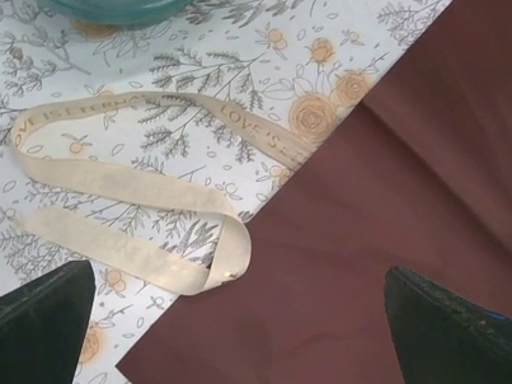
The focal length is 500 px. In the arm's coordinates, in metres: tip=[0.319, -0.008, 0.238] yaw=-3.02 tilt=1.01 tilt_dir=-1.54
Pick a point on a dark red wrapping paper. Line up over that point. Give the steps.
Dark red wrapping paper: at (493, 171)
Spot straight below the gripper: (197, 277)
Error right in the image ≈ 0.238 m
Error up in the image ≈ 0.086 m
Image right, in the arm's axes = (cos(yaw), sin(yaw)) = (cos(-3.02), sin(-3.02)) = (-0.993, -0.121)
Image up, in the arm's axes = (-sin(yaw), cos(yaw)) = (0.121, -0.993)
Move = error right × image right + error up × image up = 0.238 × (-0.993, -0.121) + 0.086 × (0.121, -0.993) = (-0.226, -0.114) m
Target = tip + move = (0.319, -0.008) + (-0.226, -0.114) = (0.093, -0.122) m
Distance to move = √((-0.226)² + (-0.114)²) = 0.253 m
Lined up before the move (within 0.02 m)? 0.253 ≥ 0.02, so no
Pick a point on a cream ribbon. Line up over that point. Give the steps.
Cream ribbon: at (137, 257)
Spot straight below the gripper: (197, 277)
Error right in the image ≈ -0.043 m
Error up in the image ≈ 0.014 m
Image right, in the arm's axes = (cos(yaw), sin(yaw)) = (cos(-3.02), sin(-3.02)) = (-0.993, -0.121)
Image up, in the arm's axes = (-sin(yaw), cos(yaw)) = (0.121, -0.993)
Move = error right × image right + error up × image up = -0.043 × (-0.993, -0.121) + 0.014 × (0.121, -0.993) = (0.044, -0.009) m
Target = tip + move = (0.319, -0.008) + (0.044, -0.009) = (0.363, -0.017) m
Distance to move = √(0.044² + (-0.009)²) = 0.045 m
Lined up before the move (within 0.02 m)? 0.045 ≥ 0.02, so no
